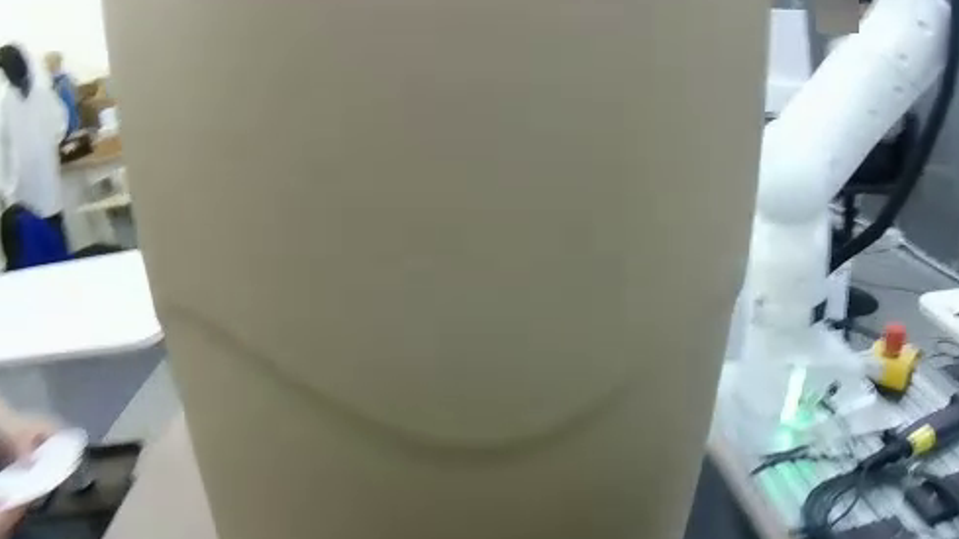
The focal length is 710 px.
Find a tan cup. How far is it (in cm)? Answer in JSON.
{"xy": [436, 91], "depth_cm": 5.0}
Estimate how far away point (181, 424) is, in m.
0.796
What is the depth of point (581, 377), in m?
0.062
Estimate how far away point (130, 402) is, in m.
2.863
